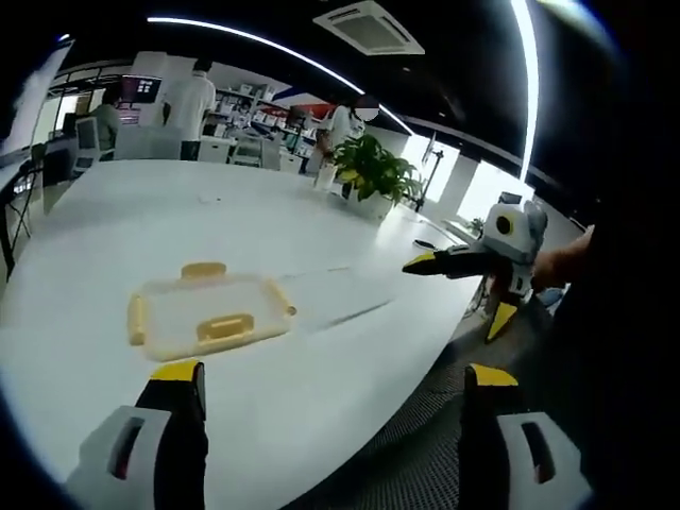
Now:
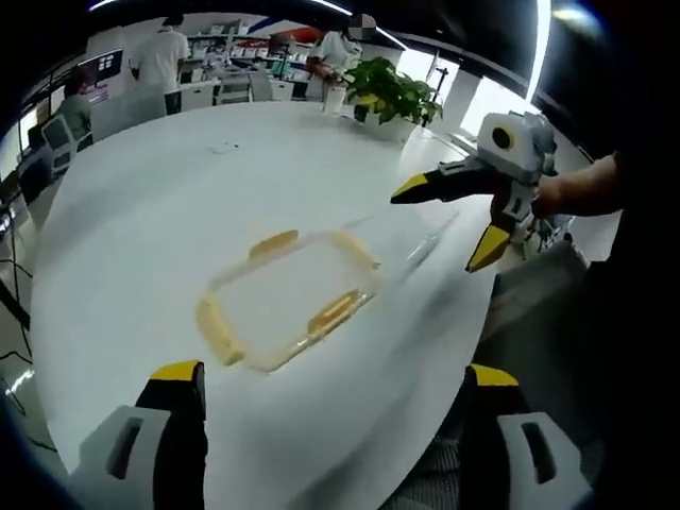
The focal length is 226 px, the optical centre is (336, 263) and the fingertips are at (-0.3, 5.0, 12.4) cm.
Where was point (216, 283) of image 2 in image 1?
[150, 285]
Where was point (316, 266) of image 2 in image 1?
[235, 299]
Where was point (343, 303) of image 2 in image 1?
[233, 322]
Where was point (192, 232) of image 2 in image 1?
[154, 250]
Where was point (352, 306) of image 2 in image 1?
[248, 333]
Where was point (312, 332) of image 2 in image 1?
[202, 340]
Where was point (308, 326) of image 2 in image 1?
[197, 333]
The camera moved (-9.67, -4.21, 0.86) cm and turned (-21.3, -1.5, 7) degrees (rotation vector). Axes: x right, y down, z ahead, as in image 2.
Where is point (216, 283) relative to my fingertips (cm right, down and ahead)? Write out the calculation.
Match in image 1: (150, 285)
Lens distortion: too large to triangulate
Estimated depth ≈ 20.9 cm
Right of the camera ≈ -12.4 cm
Down from the camera ≈ 2.1 cm
Offset = (right, down, depth) − fingertips = (-12.4, 2.1, 20.9) − (-0.3, 5.0, 12.4) = (-12.1, -2.9, 8.5) cm
Between the fingers? no
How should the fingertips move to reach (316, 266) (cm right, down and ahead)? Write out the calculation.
Match in image 1: (235, 299)
Lens distortion: too large to triangulate
Estimated depth ≈ 25.8 cm
Right of the camera = (x − centre x) × depth ÷ focal length = (316 − 336) × 25.8 ÷ 226 = -2.3 cm
Down from the camera = (y − centre y) × depth ÷ focal length = (266 − 263) × 25.8 ÷ 226 = 0.3 cm
Offset = (right, down, depth) − fingertips = (-2.3, 0.3, 25.8) − (-0.3, 5.0, 12.4) = (-2.0, -4.7, 13.4) cm
Between the fingers? no
